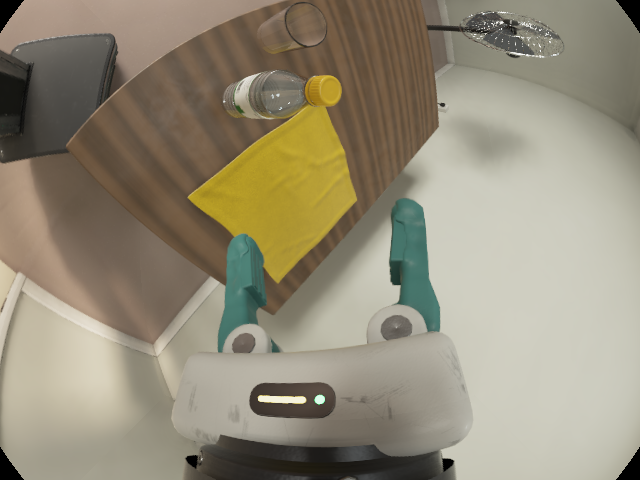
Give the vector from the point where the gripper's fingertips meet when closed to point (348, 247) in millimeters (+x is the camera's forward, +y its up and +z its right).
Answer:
(955, -40, 133)

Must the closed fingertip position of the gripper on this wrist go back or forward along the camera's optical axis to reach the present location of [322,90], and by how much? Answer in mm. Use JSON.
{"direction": "forward", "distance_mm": 52}

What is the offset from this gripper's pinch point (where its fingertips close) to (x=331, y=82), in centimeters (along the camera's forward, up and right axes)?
(5.3, 14.0, 0.9)

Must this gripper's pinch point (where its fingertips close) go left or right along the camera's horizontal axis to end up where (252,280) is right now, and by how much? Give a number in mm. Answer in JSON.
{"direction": "left", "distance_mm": 31}

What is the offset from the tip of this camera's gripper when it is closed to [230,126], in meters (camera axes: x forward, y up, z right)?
(0.204, 0.183, -0.149)

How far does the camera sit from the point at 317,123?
1.441ft

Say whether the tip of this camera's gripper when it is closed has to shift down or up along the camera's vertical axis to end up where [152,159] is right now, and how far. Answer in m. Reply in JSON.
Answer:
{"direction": "up", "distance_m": 0.115}

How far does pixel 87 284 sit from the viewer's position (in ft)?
2.355

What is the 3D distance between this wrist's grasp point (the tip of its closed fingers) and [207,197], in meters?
0.308

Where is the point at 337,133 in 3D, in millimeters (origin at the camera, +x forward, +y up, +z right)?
(494, 248, 41)

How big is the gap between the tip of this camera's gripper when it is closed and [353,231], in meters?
1.012

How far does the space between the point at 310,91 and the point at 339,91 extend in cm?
2.9

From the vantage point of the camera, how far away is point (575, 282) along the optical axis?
53.8 centimetres

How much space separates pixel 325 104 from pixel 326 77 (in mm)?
26

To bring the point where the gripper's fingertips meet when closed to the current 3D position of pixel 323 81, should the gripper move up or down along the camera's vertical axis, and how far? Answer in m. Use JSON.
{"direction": "up", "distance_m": 0.136}

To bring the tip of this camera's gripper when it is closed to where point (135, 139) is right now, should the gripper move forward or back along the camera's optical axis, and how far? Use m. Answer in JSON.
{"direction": "forward", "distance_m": 0.107}

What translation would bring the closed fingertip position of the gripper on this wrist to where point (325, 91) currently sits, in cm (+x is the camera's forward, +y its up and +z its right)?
(5.4, 12.9, 0.4)

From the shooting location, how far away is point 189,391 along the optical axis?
0.143 feet

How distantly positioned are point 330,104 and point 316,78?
0.029 meters

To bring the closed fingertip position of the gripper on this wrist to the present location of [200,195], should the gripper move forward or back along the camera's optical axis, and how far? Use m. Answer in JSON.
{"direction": "forward", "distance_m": 0.219}
